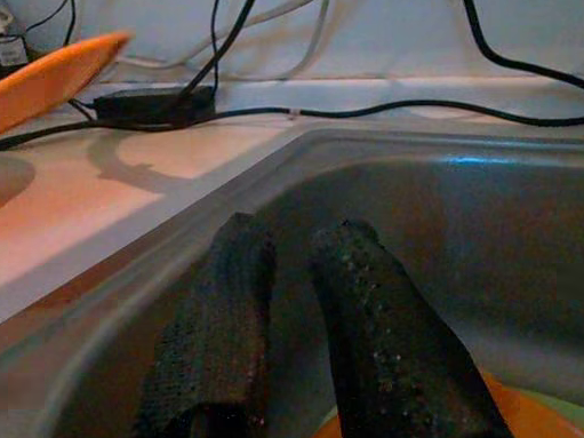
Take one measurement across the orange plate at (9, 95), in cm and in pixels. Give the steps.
Actual size ≈ 2.0 cm
Endpoints: (2, 80), (22, 121)
Apparent size = sqrt((22 - 2)^2 + (121 - 80)^2) = 46 px
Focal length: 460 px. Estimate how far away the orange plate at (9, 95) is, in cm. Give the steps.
Depth = focal length * actual size / apparent size = 460 * 2.0 / 46 = 20.0 cm
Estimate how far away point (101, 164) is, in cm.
39.5
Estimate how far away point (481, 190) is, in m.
0.34
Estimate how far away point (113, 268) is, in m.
0.22
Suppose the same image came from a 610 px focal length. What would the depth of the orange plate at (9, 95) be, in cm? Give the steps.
Depth = focal length * actual size / apparent size = 610 * 2.0 / 46 = 26.5 cm
